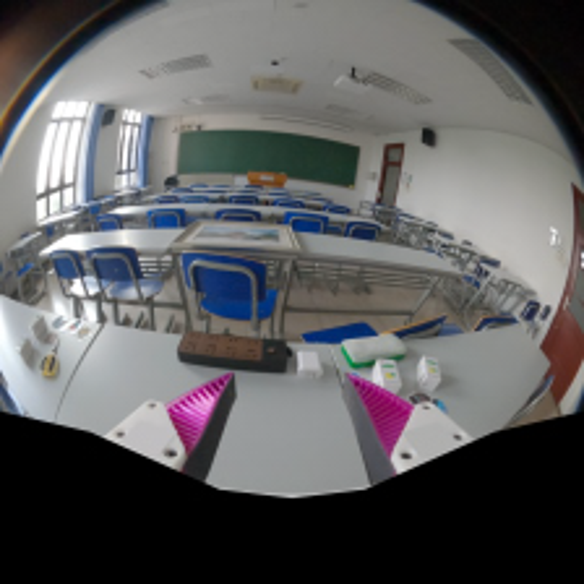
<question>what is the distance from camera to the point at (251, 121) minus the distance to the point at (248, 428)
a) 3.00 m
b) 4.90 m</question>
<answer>b</answer>
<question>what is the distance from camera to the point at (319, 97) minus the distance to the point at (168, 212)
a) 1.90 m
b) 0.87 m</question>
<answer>a</answer>
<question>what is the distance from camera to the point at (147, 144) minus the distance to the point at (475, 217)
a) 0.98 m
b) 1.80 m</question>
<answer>b</answer>
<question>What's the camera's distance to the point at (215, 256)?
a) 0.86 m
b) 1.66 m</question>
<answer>a</answer>
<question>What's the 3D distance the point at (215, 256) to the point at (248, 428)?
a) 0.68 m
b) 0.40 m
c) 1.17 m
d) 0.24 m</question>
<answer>a</answer>
